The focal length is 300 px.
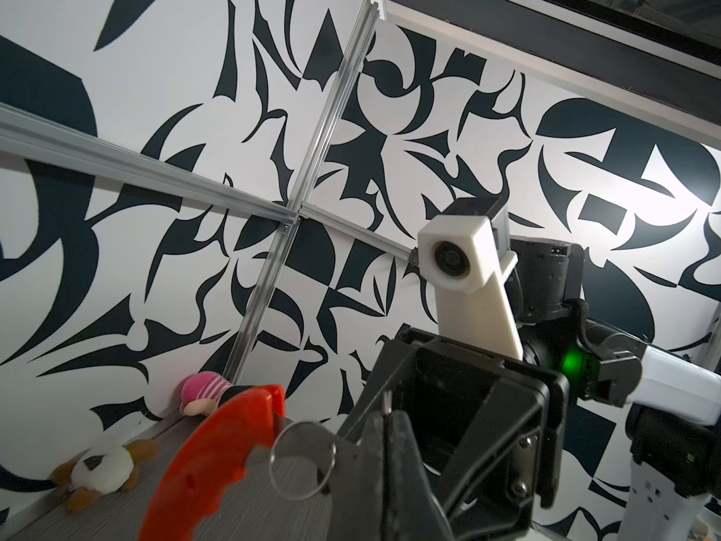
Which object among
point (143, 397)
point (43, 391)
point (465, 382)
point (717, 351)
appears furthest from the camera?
point (717, 351)

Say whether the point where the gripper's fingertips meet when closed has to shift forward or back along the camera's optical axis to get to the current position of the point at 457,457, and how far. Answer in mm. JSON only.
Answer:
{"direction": "forward", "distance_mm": 25}

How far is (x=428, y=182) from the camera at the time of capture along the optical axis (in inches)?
28.82

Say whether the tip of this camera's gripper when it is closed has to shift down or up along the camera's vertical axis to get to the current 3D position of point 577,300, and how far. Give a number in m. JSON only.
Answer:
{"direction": "up", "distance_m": 0.025}

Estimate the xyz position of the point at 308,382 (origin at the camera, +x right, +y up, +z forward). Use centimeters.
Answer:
(-13.0, -26.8, 80.5)

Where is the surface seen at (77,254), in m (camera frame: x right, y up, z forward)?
(-0.312, 0.017, 0.363)

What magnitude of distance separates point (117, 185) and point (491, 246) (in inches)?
16.50

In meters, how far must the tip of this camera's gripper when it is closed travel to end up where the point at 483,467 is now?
0.054

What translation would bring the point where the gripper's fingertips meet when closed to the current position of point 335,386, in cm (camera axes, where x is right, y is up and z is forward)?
(-6.5, -22.8, 69.7)

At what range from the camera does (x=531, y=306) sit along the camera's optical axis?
207 millimetres

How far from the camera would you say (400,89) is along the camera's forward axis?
28.90 inches

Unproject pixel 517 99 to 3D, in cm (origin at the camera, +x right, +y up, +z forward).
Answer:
(38.2, 38.5, 68.6)

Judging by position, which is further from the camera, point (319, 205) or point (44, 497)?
point (319, 205)

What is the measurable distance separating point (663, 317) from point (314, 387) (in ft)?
2.802

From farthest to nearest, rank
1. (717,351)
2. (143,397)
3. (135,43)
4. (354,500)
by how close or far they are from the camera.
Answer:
(717,351), (143,397), (135,43), (354,500)

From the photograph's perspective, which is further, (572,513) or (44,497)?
(572,513)

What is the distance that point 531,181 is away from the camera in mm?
690

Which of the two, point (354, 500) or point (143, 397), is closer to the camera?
point (354, 500)

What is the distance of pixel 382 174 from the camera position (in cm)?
75.1

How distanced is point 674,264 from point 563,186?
30.4cm

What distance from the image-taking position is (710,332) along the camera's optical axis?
0.637m

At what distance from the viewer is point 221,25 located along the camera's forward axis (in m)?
0.392

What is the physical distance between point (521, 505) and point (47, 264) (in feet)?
1.497

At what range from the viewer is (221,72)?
0.422 metres

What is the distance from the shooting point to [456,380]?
165mm

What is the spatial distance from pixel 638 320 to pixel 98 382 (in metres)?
1.040

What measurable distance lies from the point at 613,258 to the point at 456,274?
75.4cm
